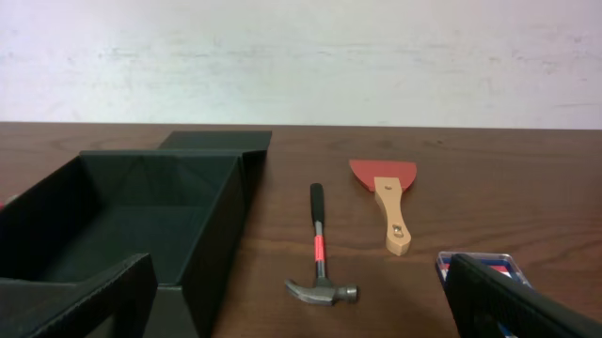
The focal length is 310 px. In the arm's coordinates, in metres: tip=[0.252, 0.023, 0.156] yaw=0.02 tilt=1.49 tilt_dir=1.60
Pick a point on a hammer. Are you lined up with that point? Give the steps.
Hammer: pixel (324, 294)
Spot straight below the gripper: below the picture
Error right in the picture ≈ 0.015 m
Error up in the picture ≈ 0.118 m
Picture right, in the arm's axes = (cos(yaw), sin(yaw)) = (cos(0.02), sin(0.02)) = (1.000, 0.020)
Picture up, in the arm's axes = (-sin(yaw), cos(yaw)) = (-0.020, 1.000)
Move = error right × picture right + error up × picture up = 0.015 × (1.000, 0.020) + 0.118 × (-0.020, 1.000) = (0.013, 0.118) m
Target = tip + move = (0.252, 0.023) + (0.013, 0.118) = (0.265, 0.141) m
Length of the move = √(0.013² + 0.118²) = 0.119 m
Lined up (within 0.02 m)? 0.119 ≥ 0.02, so no
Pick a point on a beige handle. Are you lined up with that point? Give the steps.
Beige handle: pixel (388, 192)
Spot straight below the gripper: below the picture
Error right in the picture ≈ 0.104 m
Error up in the picture ≈ 0.256 m
Picture right, in the arm's axes = (cos(yaw), sin(yaw)) = (cos(0.02), sin(0.02)) = (1.000, 0.020)
Picture up, in the arm's axes = (-sin(yaw), cos(yaw)) = (-0.020, 1.000)
Move = error right × picture right + error up × picture up = 0.104 × (1.000, 0.020) + 0.256 × (-0.020, 1.000) = (0.099, 0.258) m
Target = tip + move = (0.252, 0.023) + (0.099, 0.258) = (0.351, 0.281) m
Length of the move = √(0.099² + 0.258²) = 0.276 m
Lined up (within 0.02 m)? 0.276 ≥ 0.02, so no
